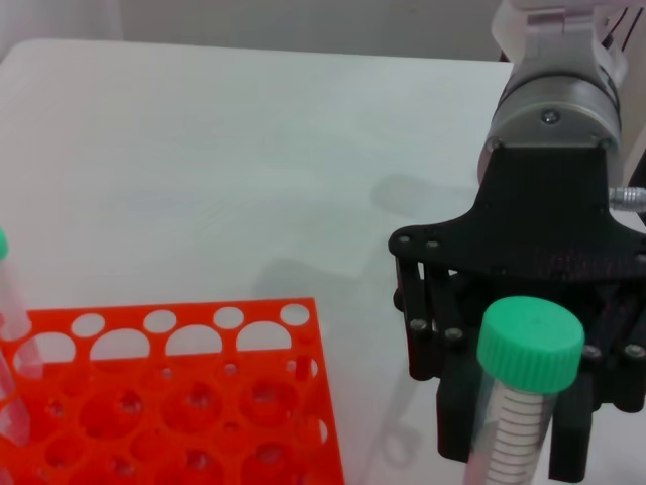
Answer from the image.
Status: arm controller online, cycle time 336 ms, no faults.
Question: the depth at the rack at x=202, y=403? Use cm.
Answer: 33.0 cm

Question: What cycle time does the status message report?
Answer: 336 ms

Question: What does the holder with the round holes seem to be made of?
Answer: Plastic

Question: Please tell me the depth of point x=303, y=292 as seen from the camera. Use cm.
Answer: 43.4 cm

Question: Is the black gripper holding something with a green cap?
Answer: Yes, it is

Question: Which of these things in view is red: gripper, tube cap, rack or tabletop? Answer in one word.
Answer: Rack

